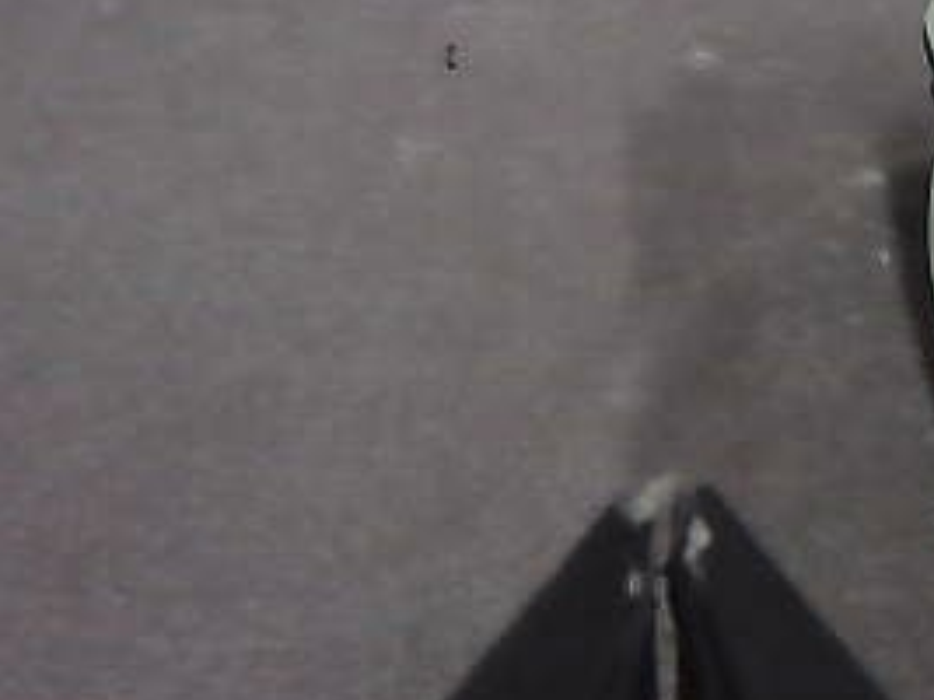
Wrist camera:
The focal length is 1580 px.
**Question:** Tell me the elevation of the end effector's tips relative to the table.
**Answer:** 12.7 cm

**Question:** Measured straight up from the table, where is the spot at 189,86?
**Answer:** 0.0 cm

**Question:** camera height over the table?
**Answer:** 21.4 cm

